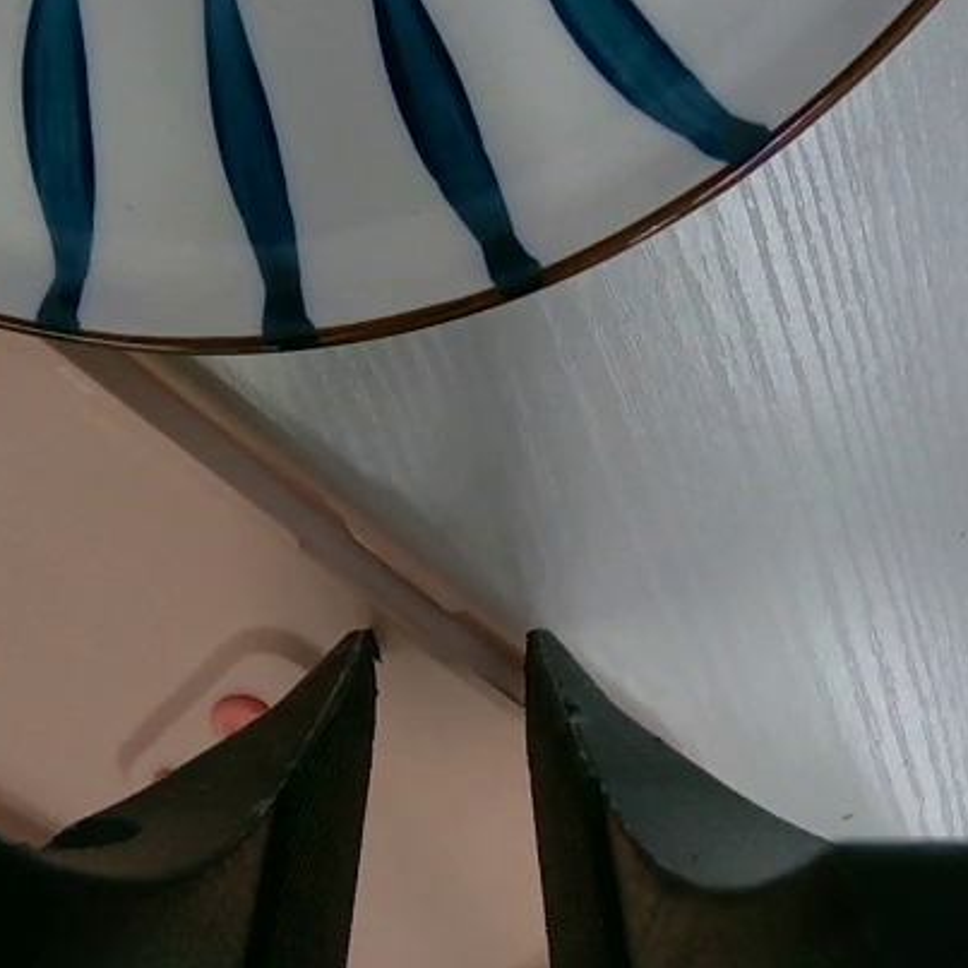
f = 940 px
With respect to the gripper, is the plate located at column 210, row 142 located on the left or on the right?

left

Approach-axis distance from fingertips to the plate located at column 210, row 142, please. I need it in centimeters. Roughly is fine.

3

